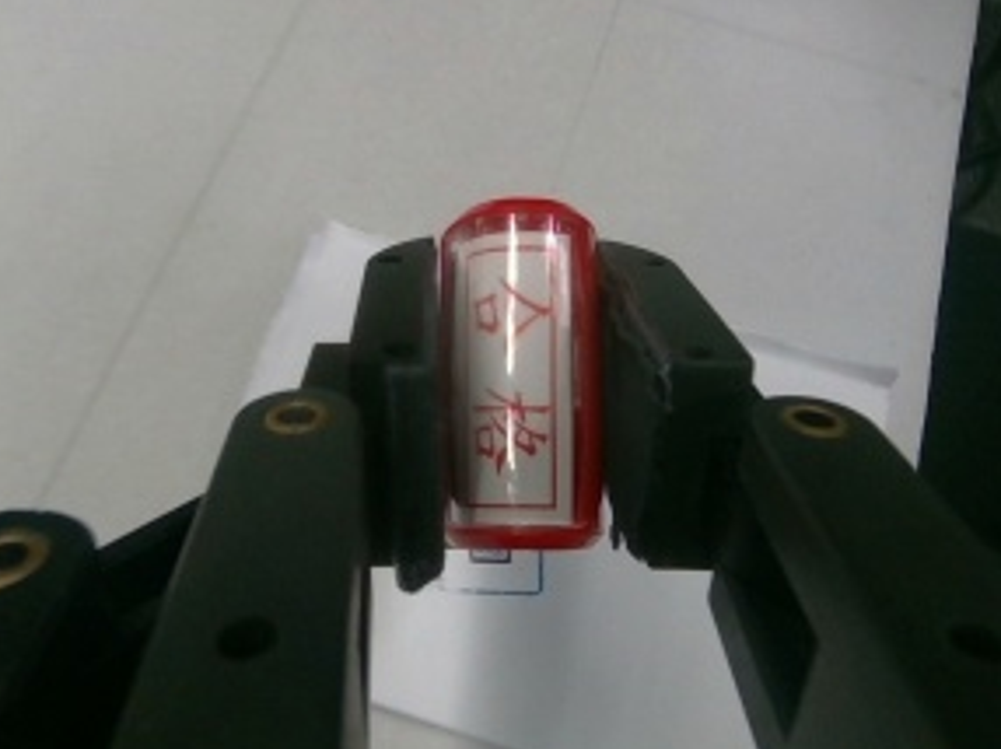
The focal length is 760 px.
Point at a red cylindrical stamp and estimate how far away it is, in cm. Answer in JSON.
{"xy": [519, 327], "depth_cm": 10.2}
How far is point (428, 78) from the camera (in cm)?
22.4
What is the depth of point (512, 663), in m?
0.169
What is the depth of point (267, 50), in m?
0.226
